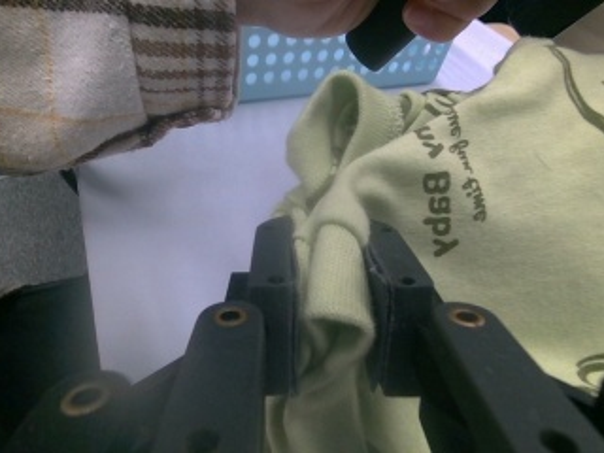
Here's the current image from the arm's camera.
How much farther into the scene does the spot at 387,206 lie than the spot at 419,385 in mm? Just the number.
35

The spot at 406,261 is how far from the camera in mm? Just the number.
85

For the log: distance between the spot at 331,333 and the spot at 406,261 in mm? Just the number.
21

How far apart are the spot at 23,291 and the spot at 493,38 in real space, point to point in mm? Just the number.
603

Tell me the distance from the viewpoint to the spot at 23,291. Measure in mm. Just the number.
393

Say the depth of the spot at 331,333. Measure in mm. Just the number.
82

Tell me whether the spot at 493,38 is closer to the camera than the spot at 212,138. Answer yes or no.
No

